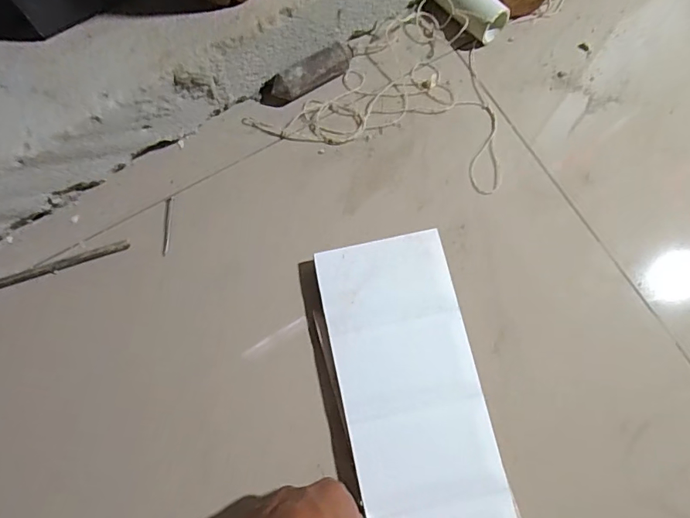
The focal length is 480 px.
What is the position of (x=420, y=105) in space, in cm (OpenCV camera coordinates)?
(6.5, -13.2, 40.9)

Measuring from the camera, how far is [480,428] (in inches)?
12.94

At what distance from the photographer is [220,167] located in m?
0.40

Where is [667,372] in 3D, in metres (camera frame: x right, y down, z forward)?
(0.238, 0.083, 0.349)

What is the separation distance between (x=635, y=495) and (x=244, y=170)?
382mm

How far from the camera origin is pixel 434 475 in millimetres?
323

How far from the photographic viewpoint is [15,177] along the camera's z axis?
335 mm

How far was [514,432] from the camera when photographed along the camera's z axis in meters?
0.34

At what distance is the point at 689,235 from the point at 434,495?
0.28m

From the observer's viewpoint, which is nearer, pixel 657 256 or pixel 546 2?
pixel 657 256

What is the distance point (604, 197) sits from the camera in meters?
0.39

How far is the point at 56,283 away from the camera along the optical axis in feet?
1.25

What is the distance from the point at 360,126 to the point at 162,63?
16.0 centimetres

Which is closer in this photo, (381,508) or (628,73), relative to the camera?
(381,508)

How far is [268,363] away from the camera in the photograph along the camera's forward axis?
36.2cm

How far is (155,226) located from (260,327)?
0.12 metres

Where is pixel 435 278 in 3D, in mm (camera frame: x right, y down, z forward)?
(68, 14, 355)

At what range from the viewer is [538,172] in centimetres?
39.2

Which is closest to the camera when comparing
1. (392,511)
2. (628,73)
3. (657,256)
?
(392,511)

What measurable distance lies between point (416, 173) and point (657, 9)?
0.891ft

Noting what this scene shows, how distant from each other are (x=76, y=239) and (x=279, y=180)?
0.563ft

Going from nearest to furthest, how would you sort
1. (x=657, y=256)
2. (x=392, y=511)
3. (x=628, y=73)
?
(x=392, y=511)
(x=657, y=256)
(x=628, y=73)

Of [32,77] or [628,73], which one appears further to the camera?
[628,73]
